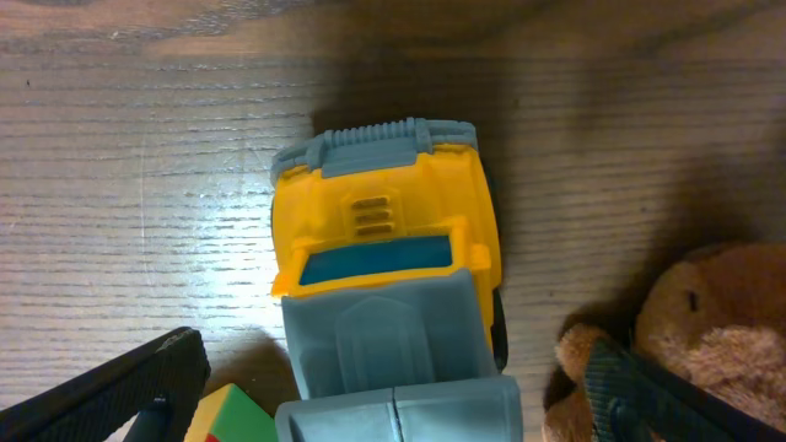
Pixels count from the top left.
### Find the left/right offset of the brown plush relative to the tips of the gripper. In millimeters, please. Tell me briefly.
Roughly 88 mm to the right.

### What is the projected distance from the fingertips to the brown plush along the approach direction in millimeters? Tell me briefly.
16 mm along the approach axis.

